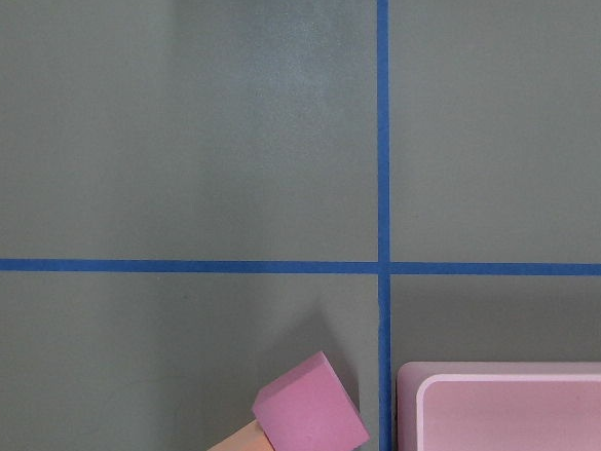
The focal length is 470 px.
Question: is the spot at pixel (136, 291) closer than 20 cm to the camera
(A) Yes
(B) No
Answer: B

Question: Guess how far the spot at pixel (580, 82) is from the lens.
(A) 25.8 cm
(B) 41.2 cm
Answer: B

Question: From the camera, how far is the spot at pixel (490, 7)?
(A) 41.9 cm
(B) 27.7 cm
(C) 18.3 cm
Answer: A

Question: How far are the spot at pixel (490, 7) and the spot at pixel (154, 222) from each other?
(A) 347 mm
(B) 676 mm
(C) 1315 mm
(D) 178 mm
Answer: A

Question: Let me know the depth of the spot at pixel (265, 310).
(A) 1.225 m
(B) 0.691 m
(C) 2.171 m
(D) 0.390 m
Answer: D

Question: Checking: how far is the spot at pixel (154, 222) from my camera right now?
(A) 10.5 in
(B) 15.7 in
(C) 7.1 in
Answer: B

